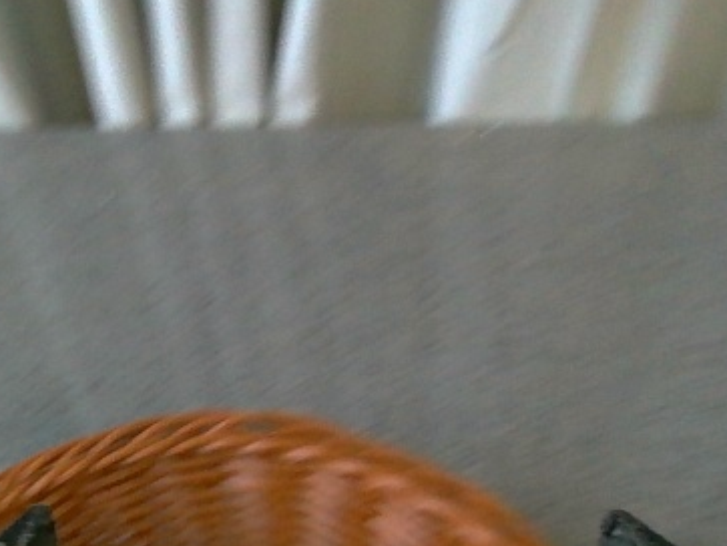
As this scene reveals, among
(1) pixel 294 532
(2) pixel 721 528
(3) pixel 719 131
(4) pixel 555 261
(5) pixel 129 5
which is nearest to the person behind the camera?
(1) pixel 294 532

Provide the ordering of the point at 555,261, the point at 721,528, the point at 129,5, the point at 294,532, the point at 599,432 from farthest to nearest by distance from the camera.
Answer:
the point at 129,5 > the point at 555,261 > the point at 599,432 > the point at 721,528 > the point at 294,532

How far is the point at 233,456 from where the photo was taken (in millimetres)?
258

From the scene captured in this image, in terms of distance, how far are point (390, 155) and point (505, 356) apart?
0.184 meters

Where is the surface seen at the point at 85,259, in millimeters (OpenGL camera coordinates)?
(-161, 8, -451)

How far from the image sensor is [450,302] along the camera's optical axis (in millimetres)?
418

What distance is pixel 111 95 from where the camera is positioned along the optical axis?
50.3 cm

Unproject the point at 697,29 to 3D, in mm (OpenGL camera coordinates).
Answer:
(184, 134, -484)

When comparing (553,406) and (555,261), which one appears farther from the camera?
(555,261)

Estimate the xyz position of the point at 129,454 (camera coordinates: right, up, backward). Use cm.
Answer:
(-7.8, -6.1, -25.7)

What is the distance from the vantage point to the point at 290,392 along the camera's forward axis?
14.62 inches

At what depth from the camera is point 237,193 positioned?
0.498 metres

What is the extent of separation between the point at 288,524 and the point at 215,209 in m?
0.263

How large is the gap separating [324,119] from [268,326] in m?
0.173

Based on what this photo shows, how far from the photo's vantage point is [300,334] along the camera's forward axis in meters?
0.402

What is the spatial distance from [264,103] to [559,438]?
10.97 inches

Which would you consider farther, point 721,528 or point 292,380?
point 292,380

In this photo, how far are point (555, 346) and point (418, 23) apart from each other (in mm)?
220

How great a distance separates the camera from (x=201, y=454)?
25.8 cm

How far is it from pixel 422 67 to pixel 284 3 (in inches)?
3.83

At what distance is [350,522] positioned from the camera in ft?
0.834

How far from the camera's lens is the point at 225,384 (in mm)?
376
